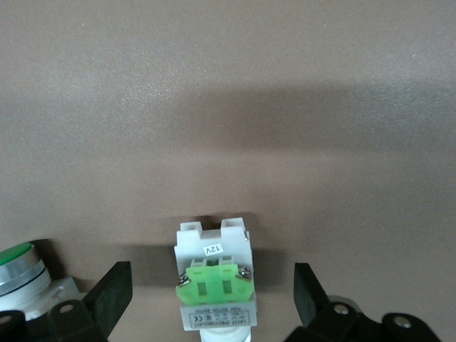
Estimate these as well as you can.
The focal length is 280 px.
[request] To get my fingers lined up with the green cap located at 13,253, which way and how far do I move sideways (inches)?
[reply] left by 4.1
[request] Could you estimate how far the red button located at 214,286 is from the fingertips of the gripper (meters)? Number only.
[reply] 0.035
